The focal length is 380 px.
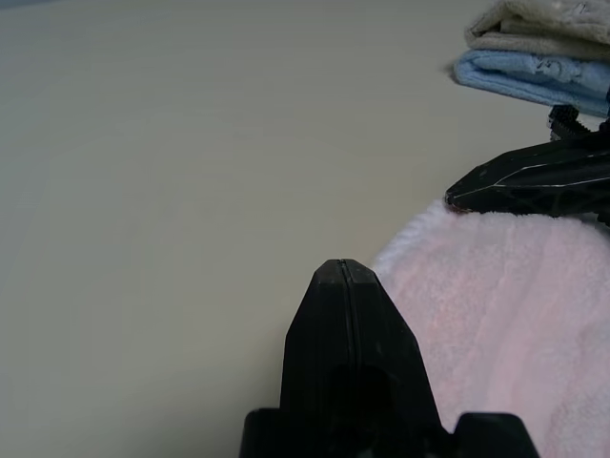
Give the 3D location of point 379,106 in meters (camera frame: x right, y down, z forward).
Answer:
(0.071, -0.121, 0.354)

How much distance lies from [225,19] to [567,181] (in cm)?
57.2

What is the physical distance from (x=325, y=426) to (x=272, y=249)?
0.163 m

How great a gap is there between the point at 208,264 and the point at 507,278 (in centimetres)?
15.1

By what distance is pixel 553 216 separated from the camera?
185 mm

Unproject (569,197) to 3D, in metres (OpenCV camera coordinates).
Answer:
(0.128, -0.018, 0.179)

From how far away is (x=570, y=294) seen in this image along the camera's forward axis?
0.153 metres

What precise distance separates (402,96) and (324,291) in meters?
0.326

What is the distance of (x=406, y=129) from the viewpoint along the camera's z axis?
0.322m

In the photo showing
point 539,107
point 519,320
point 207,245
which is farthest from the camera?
point 539,107

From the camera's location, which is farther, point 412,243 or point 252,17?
point 252,17

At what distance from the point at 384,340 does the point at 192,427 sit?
11.1 cm

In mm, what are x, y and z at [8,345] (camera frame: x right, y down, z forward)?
(-142, 53, 179)

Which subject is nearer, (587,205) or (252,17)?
(587,205)

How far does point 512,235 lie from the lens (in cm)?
16.9

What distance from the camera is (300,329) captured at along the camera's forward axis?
89 millimetres

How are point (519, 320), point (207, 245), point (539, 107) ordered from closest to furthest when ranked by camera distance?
point (519, 320)
point (207, 245)
point (539, 107)

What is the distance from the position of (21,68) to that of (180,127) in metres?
0.275

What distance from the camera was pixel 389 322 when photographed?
0.273 feet

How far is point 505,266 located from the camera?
15.8 centimetres

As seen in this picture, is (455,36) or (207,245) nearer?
(207,245)

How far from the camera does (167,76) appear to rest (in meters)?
0.418

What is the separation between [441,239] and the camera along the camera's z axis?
165mm
